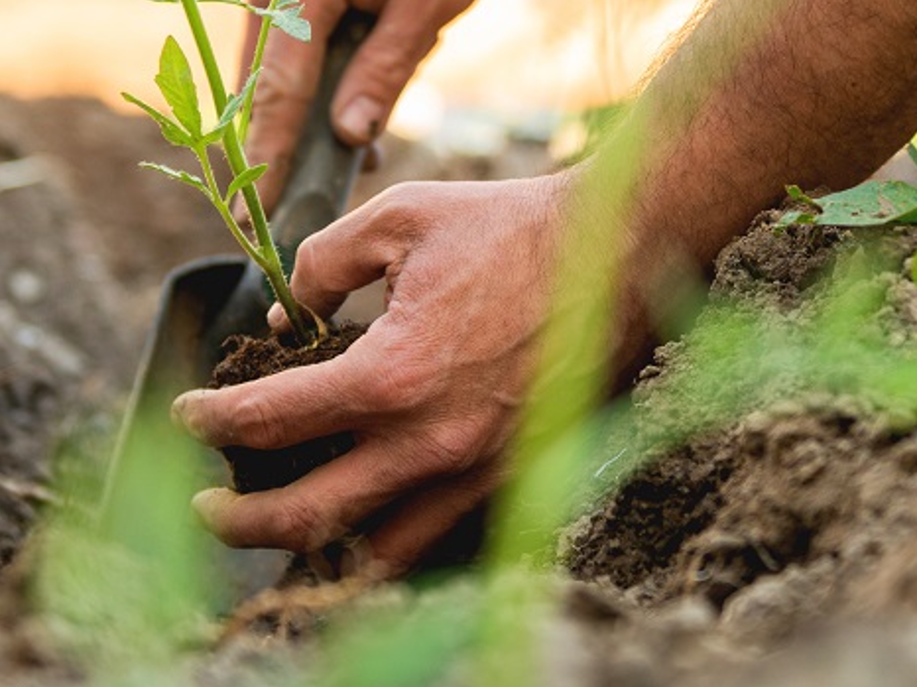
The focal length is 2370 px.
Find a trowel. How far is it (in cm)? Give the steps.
Pixel: (243, 290)
Opposite edges: (105, 516), (361, 10)
Size in pixels = sqrt((361 - 105)^2 + (516 - 10)^2) = 567 px
Real size ≈ 21.4 cm
Distance from the camera = focal length * real size / size in pixels = 2370 * 21.4 / 567 = 89.4 cm
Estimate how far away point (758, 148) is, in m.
0.765
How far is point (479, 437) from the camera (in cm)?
74.6
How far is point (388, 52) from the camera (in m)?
0.925
